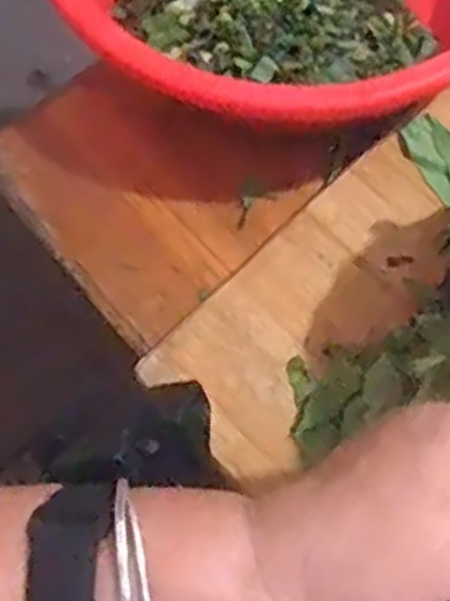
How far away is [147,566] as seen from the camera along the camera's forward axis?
286 millimetres

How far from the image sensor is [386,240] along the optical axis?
47.1 centimetres

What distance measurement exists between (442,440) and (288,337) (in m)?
0.180

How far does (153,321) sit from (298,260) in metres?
0.086

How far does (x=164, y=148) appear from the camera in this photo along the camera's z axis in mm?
508

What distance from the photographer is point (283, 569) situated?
11.06 inches

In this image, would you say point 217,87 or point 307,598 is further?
point 217,87

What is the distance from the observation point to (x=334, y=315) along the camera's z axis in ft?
1.516

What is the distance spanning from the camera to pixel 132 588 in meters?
0.286

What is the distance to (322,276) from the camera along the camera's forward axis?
469mm

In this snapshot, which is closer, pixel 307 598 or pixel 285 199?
pixel 307 598

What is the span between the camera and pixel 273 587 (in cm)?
28.3

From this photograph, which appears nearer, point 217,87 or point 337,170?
point 217,87

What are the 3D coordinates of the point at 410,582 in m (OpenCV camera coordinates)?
(0.057, 0.087, 0.274)

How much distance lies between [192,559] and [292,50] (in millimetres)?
283

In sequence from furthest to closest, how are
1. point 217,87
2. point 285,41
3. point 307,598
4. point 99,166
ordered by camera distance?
point 99,166
point 285,41
point 217,87
point 307,598

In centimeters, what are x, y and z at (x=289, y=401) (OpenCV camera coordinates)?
(3.3, 5.1, 44.9)

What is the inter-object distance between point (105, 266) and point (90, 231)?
0.92 inches

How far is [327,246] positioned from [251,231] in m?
0.047

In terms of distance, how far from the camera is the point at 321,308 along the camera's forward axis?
46.4cm

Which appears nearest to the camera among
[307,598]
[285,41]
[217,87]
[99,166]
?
[307,598]

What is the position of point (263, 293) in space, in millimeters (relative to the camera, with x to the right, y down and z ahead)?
(21, -4, 467)

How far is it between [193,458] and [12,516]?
6.9 centimetres
